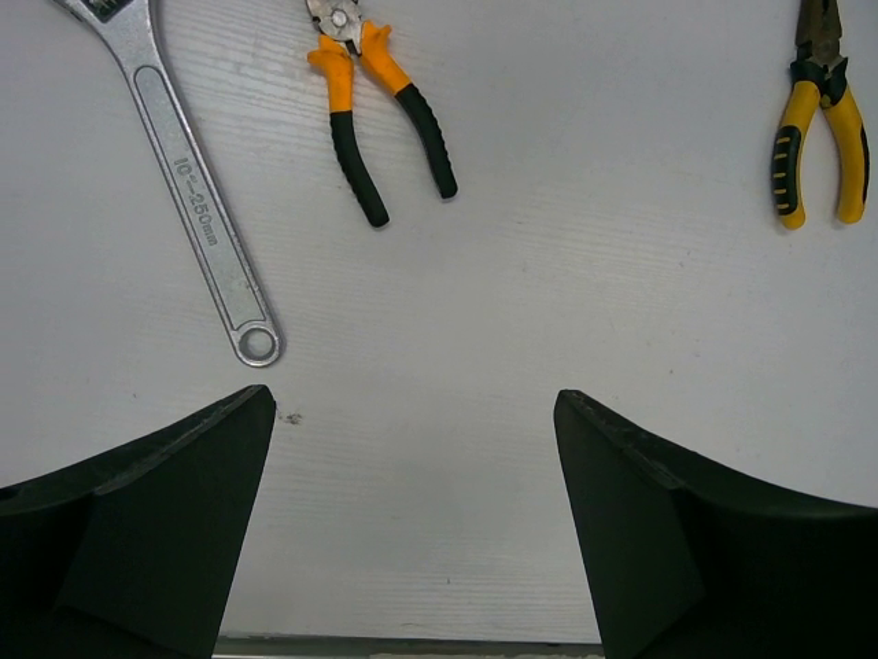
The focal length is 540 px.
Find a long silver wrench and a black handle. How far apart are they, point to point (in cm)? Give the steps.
Long silver wrench: at (124, 24), depth ~ 25.3 cm
Black handle: at (409, 96), depth ~ 27.1 cm
Offset in the image plane ~ 13.8 cm
Depth offset = 27.1 - 25.3 = 1.8 cm
Straight-line distance = sqrt(offset in the image plane**2 + depth offset**2) = sqrt(13.8**2 + 1.8**2) = 13.9 cm
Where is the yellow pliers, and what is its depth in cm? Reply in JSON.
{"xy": [818, 69], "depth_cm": 30.6}
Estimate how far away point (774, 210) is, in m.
0.328
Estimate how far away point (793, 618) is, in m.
0.057
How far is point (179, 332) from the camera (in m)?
0.284
